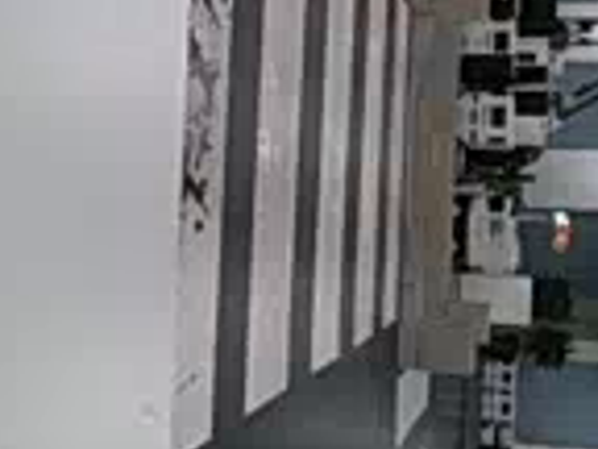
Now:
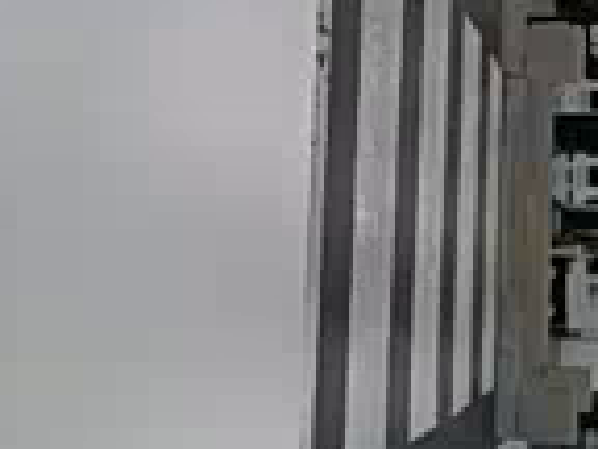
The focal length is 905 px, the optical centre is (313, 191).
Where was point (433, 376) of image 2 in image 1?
[336, 310]
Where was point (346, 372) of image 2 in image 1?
[248, 307]
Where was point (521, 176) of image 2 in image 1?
[425, 114]
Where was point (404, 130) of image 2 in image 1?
[309, 69]
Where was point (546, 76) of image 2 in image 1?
[452, 15]
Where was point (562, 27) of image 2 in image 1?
out of view
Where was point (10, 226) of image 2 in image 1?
out of view
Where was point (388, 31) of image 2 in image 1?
out of view
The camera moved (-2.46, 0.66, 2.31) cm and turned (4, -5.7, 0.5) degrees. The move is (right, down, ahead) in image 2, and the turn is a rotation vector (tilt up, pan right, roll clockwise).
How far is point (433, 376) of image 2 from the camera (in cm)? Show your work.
Same point in image 1: (336, 310)
Lens distortion: small
Corrected for the turn = (336, 310) rotated by (-4, 5.7, -0.5) degrees = (429, 376)
Parallax in x = 429 - 433 = -4 px, too small to triangulate
Depth by eye ~ 443.0 cm
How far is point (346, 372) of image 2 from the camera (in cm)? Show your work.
Same point in image 1: (248, 307)
Lens distortion: small
Corrected for the turn = (248, 307) rotated by (-4, 5.7, -0.5) degrees = (339, 372)
Parallax in x = 339 - 346 = -7 px, too small to triangulate
Depth by eye ~ 313.7 cm
